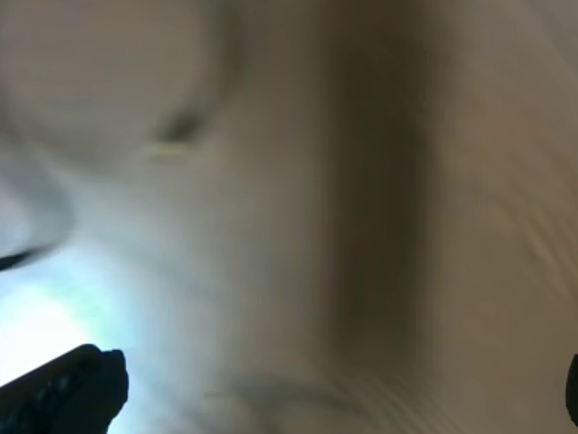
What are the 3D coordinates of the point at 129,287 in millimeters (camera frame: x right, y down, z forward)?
(-101, 45, 330)

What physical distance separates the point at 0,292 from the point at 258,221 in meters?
0.16

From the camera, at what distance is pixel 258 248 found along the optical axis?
345 mm

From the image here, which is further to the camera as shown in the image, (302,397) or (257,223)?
(302,397)

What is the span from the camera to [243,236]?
1.123 feet

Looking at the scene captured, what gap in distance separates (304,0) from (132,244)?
0.650ft

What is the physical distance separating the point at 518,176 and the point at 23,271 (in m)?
0.36

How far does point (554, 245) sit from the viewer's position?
402mm

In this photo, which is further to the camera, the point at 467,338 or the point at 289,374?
the point at 467,338

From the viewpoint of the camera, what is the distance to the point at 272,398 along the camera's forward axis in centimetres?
36.1

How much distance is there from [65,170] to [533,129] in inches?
13.76

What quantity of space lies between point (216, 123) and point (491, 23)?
9.02 inches

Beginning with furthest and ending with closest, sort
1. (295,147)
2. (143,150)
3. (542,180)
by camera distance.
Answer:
(542,180), (295,147), (143,150)

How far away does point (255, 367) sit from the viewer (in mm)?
355

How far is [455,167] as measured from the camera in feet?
1.22

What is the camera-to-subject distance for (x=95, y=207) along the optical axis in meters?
0.32

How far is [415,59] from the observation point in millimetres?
354

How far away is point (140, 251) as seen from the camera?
32.9 cm

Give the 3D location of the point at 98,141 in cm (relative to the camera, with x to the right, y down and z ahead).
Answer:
(-11.6, -4.7, 31.5)

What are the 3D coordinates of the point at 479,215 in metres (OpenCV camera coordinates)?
(0.155, -0.001, 0.382)

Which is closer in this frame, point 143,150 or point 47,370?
point 47,370

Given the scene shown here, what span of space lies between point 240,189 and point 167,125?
62 millimetres

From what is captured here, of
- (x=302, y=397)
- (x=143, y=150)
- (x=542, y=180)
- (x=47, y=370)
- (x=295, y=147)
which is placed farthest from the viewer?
(x=542, y=180)
